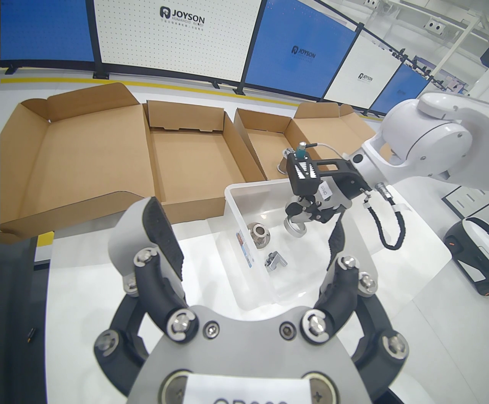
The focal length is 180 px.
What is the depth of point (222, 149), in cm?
52.5
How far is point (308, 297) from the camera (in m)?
0.335
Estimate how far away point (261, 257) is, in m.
0.361
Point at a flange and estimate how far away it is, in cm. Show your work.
Position in the image: (259, 234)
Opposite edges: (255, 222), (265, 246)
Apparent span = √((265 − 255)² + (246 − 222)²) = 26 px
Physical span ≈ 5.2 cm
Distance from the camera = focal length × physical span / apparent span = 180 × 5.2 / 26 = 36.0 cm
